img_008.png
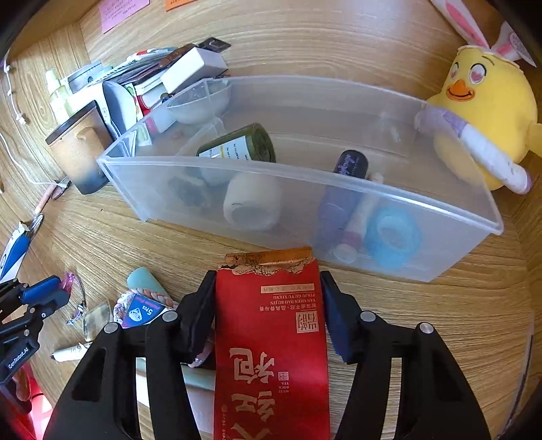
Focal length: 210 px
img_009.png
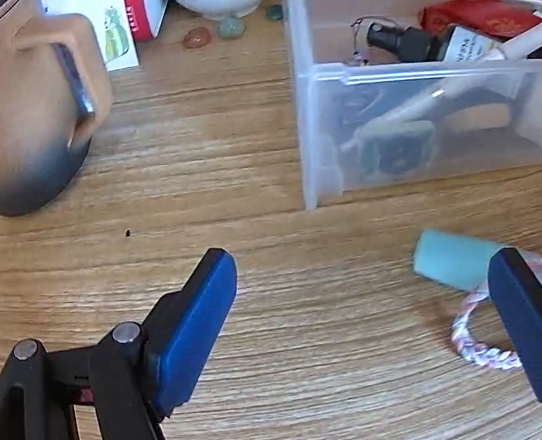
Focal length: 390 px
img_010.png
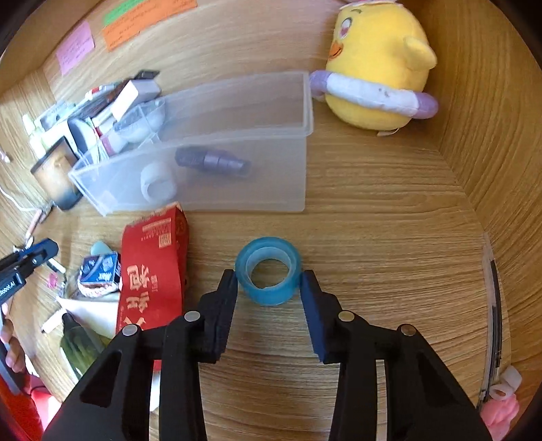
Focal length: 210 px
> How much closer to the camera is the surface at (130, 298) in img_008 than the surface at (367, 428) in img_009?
0.9 inches
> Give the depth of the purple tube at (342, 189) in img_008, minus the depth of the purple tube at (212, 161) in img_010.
-2.2 inches
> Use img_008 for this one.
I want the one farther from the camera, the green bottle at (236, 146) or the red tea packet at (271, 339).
the green bottle
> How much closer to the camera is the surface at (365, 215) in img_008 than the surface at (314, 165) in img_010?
4.6 inches
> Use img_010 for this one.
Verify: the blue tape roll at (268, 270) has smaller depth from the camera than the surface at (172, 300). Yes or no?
no
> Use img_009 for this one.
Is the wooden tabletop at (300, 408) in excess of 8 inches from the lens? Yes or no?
no
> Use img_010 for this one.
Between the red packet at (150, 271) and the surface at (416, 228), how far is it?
7.9 inches
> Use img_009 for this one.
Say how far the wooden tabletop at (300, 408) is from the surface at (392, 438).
1.4 inches
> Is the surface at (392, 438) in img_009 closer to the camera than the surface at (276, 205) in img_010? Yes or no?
yes
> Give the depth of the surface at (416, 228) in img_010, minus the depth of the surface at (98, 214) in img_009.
-2.0 inches
